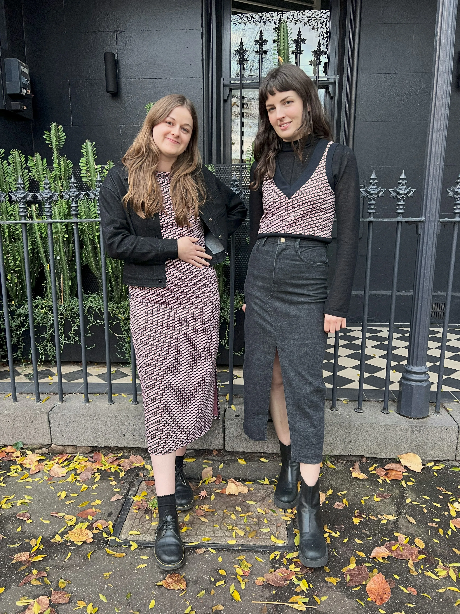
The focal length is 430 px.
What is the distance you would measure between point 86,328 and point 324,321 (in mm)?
2582

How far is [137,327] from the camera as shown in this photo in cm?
205

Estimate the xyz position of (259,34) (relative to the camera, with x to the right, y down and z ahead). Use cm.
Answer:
(34, -320, 506)

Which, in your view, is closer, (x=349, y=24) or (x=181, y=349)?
(x=181, y=349)

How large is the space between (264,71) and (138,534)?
16.6ft

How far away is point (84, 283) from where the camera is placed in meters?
4.08

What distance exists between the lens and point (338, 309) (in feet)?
6.17

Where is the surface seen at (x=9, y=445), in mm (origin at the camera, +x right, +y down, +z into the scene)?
(-1423, 895, 2785)

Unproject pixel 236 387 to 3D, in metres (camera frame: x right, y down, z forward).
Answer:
(0.04, 0.59, 3.14)

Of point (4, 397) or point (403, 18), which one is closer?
point (4, 397)

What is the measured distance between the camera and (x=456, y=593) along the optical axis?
1.73 metres

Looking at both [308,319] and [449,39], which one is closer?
[308,319]

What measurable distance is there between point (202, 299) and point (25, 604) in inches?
55.9

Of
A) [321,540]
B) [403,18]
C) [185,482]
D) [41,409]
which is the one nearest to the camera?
[321,540]

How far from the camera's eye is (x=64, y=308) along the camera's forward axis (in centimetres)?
378

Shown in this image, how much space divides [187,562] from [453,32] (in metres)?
3.06

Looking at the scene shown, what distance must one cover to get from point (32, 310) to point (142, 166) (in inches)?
53.7

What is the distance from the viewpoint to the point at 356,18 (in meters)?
4.75

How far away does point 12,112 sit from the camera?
4746mm

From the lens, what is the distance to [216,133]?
5.05 metres

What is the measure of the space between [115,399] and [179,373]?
1.01m

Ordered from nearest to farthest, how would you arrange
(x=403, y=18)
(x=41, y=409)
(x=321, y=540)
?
(x=321, y=540)
(x=41, y=409)
(x=403, y=18)

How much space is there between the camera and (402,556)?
191 cm
